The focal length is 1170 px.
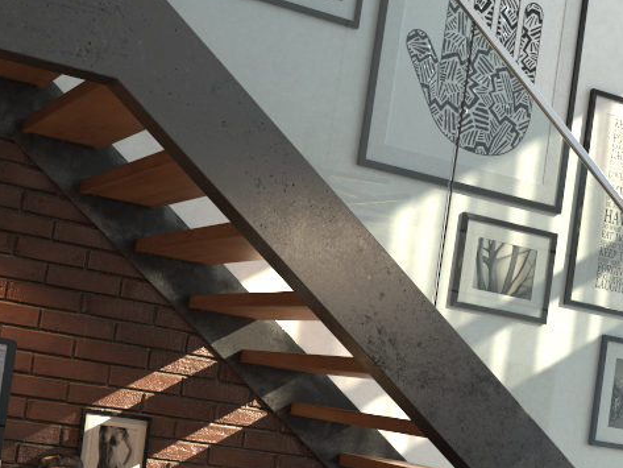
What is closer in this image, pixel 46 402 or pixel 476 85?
pixel 476 85

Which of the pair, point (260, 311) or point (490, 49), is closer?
point (490, 49)

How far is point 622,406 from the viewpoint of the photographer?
156 inches

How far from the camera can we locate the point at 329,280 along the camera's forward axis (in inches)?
135

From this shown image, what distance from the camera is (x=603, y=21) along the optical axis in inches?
218

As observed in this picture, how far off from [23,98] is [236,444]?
5.13 ft

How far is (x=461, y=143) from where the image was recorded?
3.72 m

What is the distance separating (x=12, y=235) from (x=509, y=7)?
2.43 metres

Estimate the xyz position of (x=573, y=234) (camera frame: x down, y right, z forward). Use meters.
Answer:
(0.00, 0.85, 3.90)

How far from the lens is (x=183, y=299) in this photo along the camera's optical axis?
4.47 meters

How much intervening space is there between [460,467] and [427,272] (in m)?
0.62

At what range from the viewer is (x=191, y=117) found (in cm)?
325

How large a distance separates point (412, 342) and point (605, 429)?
2.72ft

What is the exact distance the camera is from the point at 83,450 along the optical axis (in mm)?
4239

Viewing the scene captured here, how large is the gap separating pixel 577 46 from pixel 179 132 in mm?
2750

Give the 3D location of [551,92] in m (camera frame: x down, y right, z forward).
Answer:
(-0.62, 1.06, 5.35)

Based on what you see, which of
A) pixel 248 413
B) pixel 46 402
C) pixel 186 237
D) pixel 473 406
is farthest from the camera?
pixel 248 413

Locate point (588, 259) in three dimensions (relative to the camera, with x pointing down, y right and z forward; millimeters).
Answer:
(85, 900, 3924)

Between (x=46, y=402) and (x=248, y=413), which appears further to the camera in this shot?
(x=248, y=413)

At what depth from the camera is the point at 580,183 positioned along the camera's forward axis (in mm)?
3928

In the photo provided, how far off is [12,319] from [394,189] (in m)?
1.52

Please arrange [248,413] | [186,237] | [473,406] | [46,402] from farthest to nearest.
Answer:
[248,413] → [46,402] → [186,237] → [473,406]

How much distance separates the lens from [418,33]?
3.67 m
